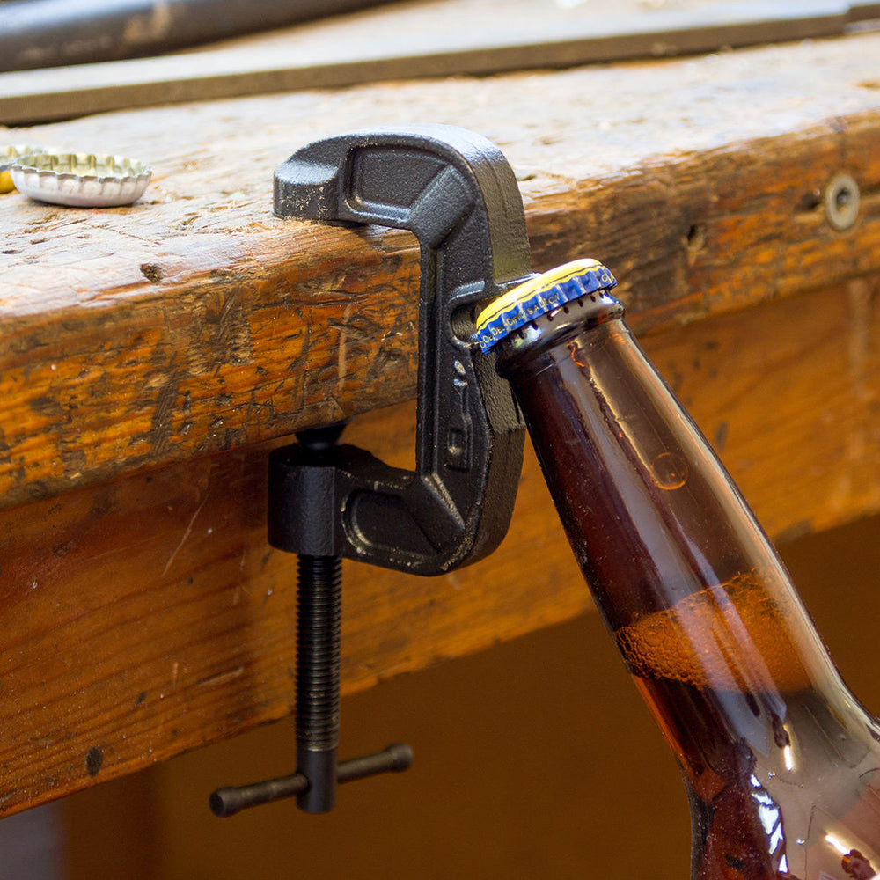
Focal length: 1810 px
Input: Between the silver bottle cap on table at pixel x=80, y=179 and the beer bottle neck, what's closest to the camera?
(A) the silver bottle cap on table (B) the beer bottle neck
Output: B
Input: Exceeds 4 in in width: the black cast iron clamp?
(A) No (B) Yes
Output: A
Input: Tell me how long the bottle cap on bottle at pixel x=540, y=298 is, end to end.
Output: 1 in
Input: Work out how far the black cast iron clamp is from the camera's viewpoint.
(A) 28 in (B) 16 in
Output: B
